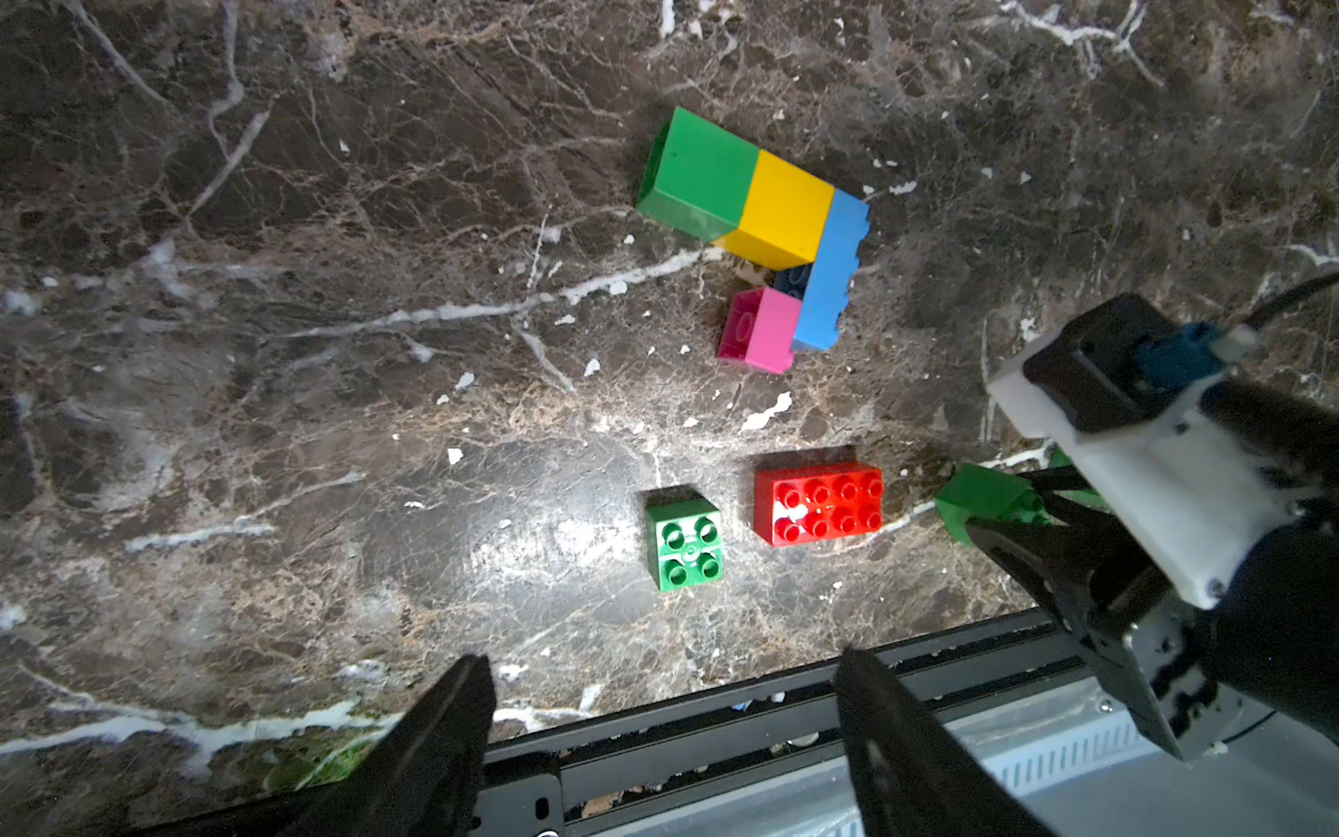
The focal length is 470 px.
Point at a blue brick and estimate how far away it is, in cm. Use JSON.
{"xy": [848, 216], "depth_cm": 20.7}
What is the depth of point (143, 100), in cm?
16.3
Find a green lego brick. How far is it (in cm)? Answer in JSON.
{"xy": [699, 167], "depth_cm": 18.7}
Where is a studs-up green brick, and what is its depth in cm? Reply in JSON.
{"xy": [681, 524], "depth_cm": 21.5}
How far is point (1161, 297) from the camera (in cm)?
31.4
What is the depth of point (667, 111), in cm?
21.2
